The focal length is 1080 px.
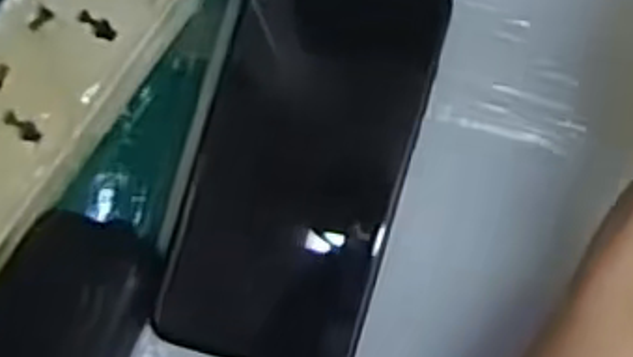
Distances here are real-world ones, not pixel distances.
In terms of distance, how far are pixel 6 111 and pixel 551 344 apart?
0.21 m

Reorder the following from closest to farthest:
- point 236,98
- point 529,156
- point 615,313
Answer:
1. point 615,313
2. point 236,98
3. point 529,156

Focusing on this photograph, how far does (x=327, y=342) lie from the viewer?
39.4cm

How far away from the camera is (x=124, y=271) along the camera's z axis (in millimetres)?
397

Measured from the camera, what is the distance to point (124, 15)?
398 millimetres

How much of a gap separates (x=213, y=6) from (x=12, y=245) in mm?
116

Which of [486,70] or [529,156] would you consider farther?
[529,156]

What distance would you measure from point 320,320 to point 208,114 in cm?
8.7

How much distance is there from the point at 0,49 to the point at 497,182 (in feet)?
0.66

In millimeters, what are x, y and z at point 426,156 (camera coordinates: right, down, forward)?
(45, -9, 442)

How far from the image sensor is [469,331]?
457mm

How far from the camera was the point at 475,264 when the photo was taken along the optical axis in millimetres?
455

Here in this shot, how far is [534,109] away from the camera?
0.41 meters

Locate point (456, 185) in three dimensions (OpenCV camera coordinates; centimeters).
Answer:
(5.9, 0.3, 44.9)

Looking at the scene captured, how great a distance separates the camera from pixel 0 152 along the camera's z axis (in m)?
0.40

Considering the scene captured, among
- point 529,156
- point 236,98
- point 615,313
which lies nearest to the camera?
point 615,313

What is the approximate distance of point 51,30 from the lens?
394mm

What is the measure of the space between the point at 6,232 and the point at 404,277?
158 mm

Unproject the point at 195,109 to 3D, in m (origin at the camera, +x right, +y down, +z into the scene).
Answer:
(-0.046, -0.027, 0.419)

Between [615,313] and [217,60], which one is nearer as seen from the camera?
[615,313]

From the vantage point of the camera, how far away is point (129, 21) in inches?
15.64

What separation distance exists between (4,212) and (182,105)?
75mm
